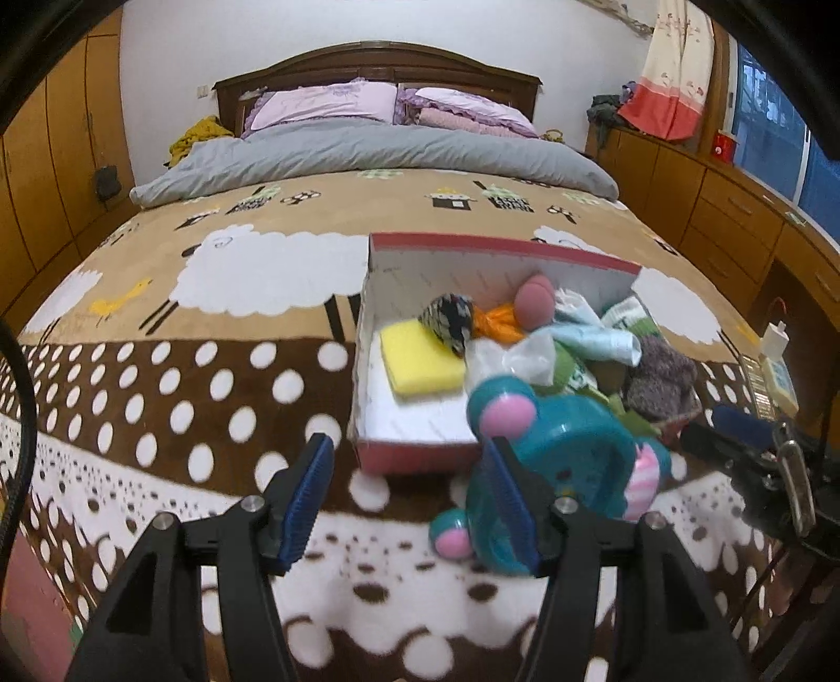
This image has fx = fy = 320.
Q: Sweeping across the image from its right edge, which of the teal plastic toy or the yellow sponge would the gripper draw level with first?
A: The teal plastic toy.
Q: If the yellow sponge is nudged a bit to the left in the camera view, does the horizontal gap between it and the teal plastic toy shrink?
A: No.
